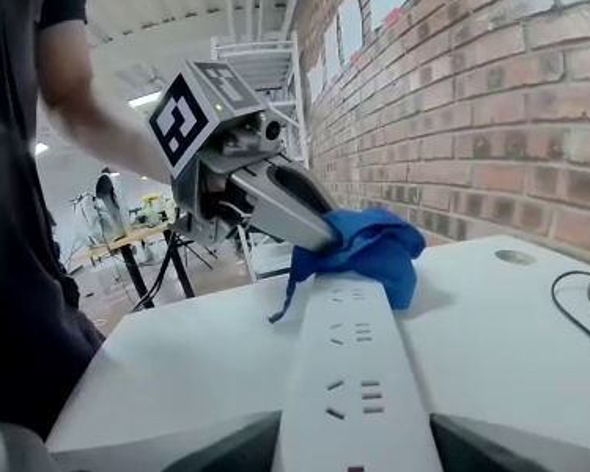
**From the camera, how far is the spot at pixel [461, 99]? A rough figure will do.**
16 in

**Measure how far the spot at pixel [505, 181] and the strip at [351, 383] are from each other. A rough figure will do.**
18 in

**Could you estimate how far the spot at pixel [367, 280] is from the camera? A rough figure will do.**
7 in

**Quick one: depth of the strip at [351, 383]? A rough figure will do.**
3 in

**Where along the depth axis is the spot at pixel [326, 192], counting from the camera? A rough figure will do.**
10 in

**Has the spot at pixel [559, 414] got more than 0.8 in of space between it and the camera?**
Yep

